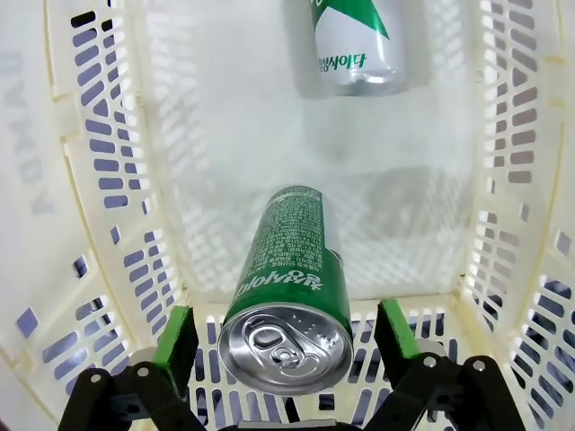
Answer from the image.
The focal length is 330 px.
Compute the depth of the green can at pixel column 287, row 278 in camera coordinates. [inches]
4.8 in
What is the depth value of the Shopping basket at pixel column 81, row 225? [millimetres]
142 mm
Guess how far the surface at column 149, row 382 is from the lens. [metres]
0.087 m
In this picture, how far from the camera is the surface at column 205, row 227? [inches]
9.7 in
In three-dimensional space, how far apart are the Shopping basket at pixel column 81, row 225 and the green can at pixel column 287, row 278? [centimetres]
10.7 cm
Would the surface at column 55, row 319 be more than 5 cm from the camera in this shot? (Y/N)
Y
